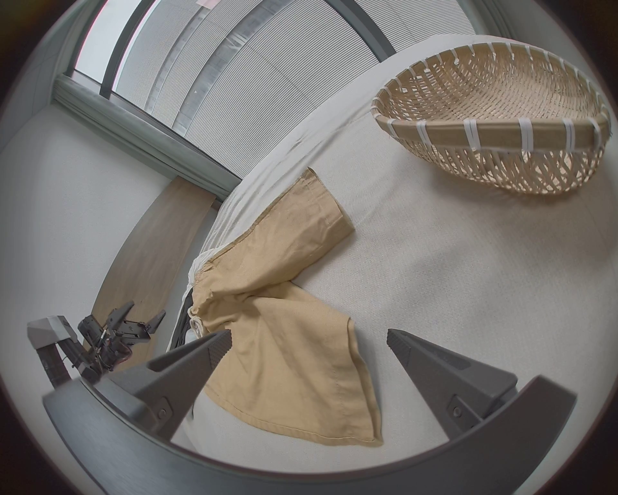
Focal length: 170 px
depth of pixel x=174, y=340 = 43.5 centimetres
depth to pixel x=305, y=165 = 38.9 centimetres
camera range to pixel x=229, y=357 = 25.7 centimetres
far object pixel x=397, y=340 vs pixel x=396, y=243 = pixel x=396, y=243
pixel x=238, y=111 camera range = 88.5 centimetres
